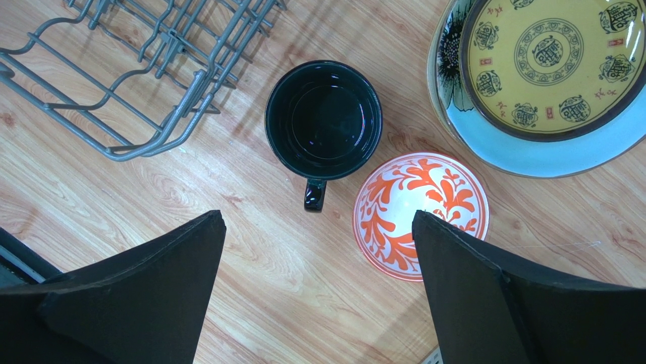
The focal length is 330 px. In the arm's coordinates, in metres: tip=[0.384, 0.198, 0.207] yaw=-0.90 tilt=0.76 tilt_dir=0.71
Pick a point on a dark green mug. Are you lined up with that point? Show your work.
Dark green mug: pixel (324, 123)
Going straight down, the gripper lands at: (325, 184)
Gap right in the image ≈ -0.003 m
Gap up in the image ≈ 0.052 m
Image right, in the arm's axes = (cos(yaw), sin(yaw)) = (cos(-0.90), sin(-0.90)) = (0.622, -0.783)
Image up, in the arm's axes = (-sin(yaw), cos(yaw)) = (0.783, 0.622)
Move = gap right · image right + gap up · image up = -0.003 · (0.622, -0.783) + 0.052 · (0.783, 0.622) = (0.039, 0.035) m
Target = tip + move = (0.384, 0.198) + (0.039, 0.035) = (0.423, 0.233) m
Distance to move = √(0.039² + 0.035²) = 0.052 m
Lined up (within 0.02 m)? 0.052 ≥ 0.02, so no
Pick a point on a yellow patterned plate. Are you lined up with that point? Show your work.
Yellow patterned plate: pixel (552, 57)
Going straight down, the gripper lands at: (325, 184)
Gap right in the image ≈ 0.194 m
Gap up in the image ≈ 0.105 m
Image right, in the arm's axes = (cos(yaw), sin(yaw)) = (cos(-0.90), sin(-0.90)) = (0.622, -0.783)
Image up, in the arm's axes = (-sin(yaw), cos(yaw)) = (0.783, 0.622)
Move = gap right · image right + gap up · image up = 0.194 · (0.622, -0.783) + 0.105 · (0.783, 0.622) = (0.203, -0.087) m
Target = tip + move = (0.384, 0.198) + (0.203, -0.087) = (0.587, 0.111) m
Distance to move = √(0.203² + (-0.087)²) = 0.221 m
Lined up (within 0.02 m)? 0.221 ≥ 0.02, so no
